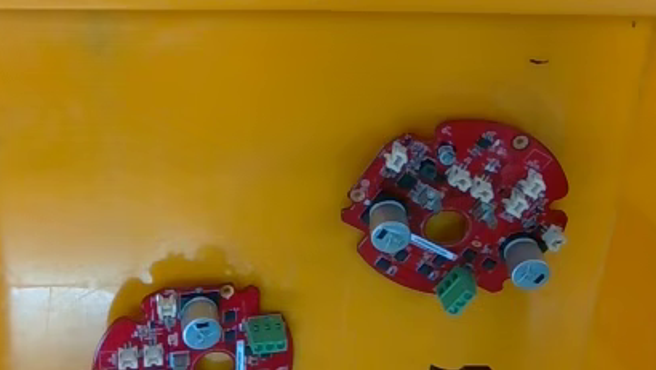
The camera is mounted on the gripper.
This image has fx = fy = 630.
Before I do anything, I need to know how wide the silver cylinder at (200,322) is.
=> Roughly 0.6 in
